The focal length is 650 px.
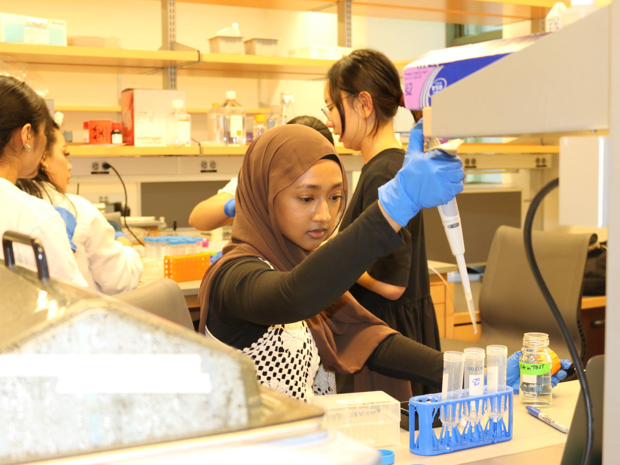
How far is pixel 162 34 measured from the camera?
3196 millimetres

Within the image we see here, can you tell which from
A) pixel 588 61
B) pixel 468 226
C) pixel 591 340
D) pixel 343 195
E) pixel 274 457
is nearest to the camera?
pixel 274 457

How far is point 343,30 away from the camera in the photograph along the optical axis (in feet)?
11.4

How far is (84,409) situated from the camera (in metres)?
0.48

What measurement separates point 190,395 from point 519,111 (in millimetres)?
396

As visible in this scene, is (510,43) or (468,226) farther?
(468,226)

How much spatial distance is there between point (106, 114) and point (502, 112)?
6.24 meters

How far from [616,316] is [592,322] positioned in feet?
8.59

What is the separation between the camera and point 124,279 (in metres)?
2.11

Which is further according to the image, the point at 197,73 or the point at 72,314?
the point at 197,73

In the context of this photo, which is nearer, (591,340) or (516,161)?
(591,340)

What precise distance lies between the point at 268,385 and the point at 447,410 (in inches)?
14.5

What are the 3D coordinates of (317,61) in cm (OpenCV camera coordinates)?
(4, -87, 331)

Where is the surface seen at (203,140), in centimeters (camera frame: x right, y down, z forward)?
(-110, -95, 676)

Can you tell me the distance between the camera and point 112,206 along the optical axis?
403 centimetres

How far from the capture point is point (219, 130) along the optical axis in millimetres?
3330

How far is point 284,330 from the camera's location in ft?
4.36

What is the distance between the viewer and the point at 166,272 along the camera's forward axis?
260 centimetres

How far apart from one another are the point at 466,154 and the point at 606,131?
3.42 m

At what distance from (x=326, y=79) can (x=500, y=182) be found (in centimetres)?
277

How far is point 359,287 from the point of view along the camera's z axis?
6.57 ft

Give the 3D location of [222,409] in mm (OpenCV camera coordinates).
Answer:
(-67, 135, 499)

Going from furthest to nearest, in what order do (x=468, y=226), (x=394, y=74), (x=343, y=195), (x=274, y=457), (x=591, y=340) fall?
(x=468, y=226) > (x=591, y=340) > (x=394, y=74) > (x=343, y=195) > (x=274, y=457)
